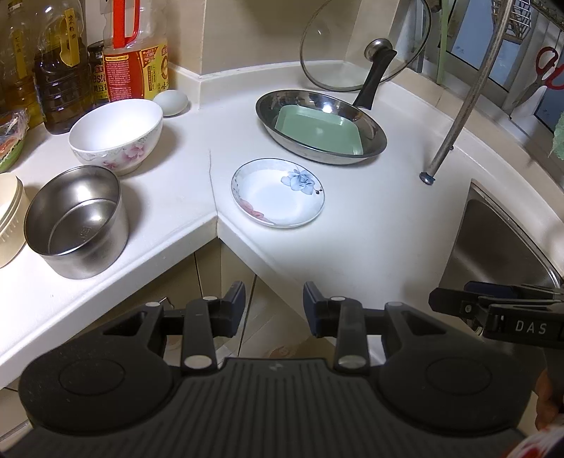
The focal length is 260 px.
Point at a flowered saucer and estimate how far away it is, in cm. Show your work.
Pixel: (277, 192)
Edge pixels: (230, 184), (324, 202)
Size in pixels = sqrt((324 - 230)**2 + (202 - 184)**2) = 96 px
Real size ~ 10.4 cm
Depth = focal length * real size / size in pixels = 260 * 10.4 / 96 = 28.2 cm
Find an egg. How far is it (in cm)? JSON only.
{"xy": [171, 102], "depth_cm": 36.4}
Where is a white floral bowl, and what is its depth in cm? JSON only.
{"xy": [116, 136], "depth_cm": 29.4}
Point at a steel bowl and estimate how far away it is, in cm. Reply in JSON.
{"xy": [78, 220], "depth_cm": 23.1}
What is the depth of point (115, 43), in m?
0.260
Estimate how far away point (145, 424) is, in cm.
3.6
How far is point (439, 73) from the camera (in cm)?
47.5
